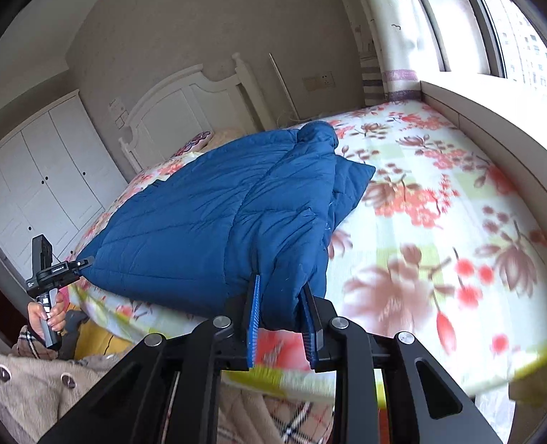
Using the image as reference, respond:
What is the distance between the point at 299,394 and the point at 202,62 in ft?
5.262

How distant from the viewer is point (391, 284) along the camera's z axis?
0.146 meters

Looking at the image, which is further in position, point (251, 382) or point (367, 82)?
point (367, 82)

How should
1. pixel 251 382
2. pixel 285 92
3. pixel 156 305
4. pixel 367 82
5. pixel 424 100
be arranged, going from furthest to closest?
pixel 285 92 → pixel 367 82 → pixel 424 100 → pixel 156 305 → pixel 251 382

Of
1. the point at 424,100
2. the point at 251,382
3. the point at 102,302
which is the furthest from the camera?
the point at 424,100

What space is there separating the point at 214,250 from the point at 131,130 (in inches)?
84.50

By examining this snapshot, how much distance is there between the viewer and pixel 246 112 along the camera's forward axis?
4.153 ft

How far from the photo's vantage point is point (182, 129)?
4.805 feet

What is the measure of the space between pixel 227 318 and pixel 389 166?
0.281 meters

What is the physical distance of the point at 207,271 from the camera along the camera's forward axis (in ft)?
0.494

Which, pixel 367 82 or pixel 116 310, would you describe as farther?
pixel 367 82

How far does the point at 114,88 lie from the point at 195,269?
2238mm

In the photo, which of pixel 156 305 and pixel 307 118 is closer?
pixel 156 305

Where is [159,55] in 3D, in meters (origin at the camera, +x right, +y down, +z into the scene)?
(-0.820, -1.228, 1.099)

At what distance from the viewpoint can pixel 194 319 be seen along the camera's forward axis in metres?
0.184

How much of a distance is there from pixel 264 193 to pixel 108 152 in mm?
2690

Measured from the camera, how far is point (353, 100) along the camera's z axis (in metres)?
1.062

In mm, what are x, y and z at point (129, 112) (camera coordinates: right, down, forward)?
(-1291, -999, 1501)

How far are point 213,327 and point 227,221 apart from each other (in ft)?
0.356

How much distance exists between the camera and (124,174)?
6.854 ft

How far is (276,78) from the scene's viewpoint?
109.7 cm

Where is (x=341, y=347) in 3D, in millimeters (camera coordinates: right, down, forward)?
(24, 44, 66)

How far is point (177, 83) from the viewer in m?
1.215
